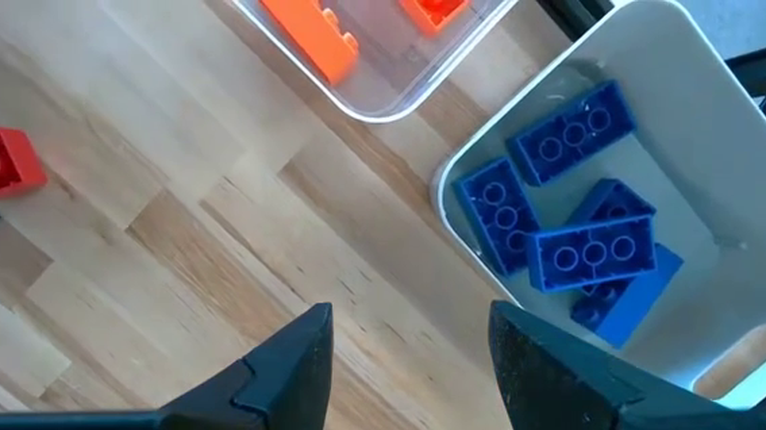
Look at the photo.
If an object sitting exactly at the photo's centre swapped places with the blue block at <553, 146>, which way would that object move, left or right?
right
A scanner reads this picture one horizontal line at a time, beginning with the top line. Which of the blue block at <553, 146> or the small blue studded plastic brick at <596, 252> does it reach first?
the blue block
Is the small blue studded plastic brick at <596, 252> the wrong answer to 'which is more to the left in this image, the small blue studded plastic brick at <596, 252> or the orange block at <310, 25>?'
yes
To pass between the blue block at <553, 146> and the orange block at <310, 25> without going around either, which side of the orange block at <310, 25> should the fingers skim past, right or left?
right
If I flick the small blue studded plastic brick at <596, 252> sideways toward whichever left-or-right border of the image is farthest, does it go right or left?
left
